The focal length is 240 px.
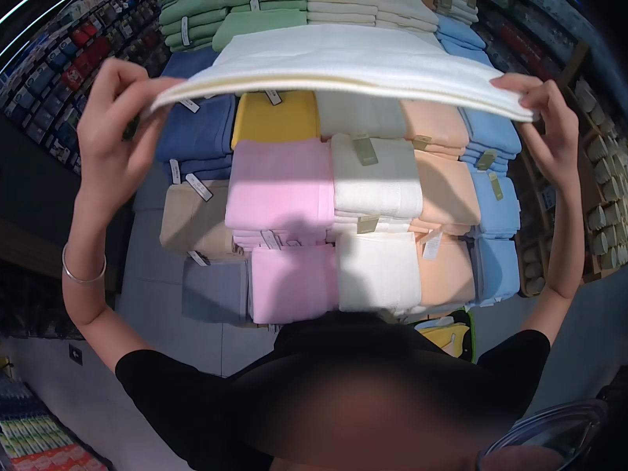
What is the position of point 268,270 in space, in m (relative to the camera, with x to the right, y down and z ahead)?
(-0.101, 0.078, 0.524)

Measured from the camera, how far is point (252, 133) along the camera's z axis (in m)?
0.487

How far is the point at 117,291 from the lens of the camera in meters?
1.418

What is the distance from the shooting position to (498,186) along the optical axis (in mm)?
527

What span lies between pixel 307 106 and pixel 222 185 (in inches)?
10.95

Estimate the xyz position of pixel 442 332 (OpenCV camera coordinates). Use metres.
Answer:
(0.608, 0.446, 0.946)

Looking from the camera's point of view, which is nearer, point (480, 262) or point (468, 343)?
point (480, 262)

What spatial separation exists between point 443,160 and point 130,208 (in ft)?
7.182

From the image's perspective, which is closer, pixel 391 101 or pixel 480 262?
pixel 391 101

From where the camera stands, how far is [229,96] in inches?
19.41

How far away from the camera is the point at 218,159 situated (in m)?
0.506

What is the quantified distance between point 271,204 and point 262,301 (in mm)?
215

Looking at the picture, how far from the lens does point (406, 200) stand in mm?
441

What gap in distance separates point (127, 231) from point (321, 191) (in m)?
1.960

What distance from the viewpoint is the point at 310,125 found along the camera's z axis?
0.492 metres

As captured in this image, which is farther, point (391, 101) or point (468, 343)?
point (468, 343)

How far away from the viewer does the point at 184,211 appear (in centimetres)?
51.9

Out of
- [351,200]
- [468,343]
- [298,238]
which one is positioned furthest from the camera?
[468,343]

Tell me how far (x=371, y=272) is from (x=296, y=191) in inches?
8.91

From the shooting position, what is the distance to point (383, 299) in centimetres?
47.6

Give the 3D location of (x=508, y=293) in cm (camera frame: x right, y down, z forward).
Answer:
(57.3, 16.6, 51.5)

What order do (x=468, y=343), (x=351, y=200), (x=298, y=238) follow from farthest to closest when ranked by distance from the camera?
(x=468, y=343), (x=298, y=238), (x=351, y=200)

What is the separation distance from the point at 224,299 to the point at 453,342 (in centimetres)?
108.2
